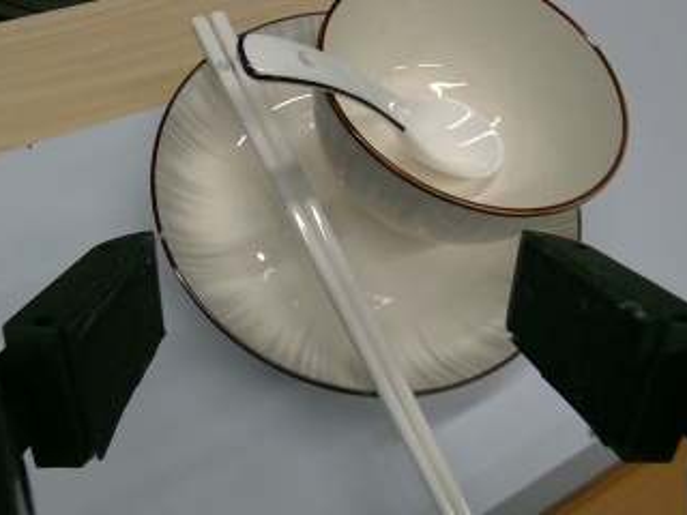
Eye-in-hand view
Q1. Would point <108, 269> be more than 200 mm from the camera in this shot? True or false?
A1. false

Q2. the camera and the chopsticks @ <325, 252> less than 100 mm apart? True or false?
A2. false

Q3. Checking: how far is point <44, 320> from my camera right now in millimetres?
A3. 66 mm

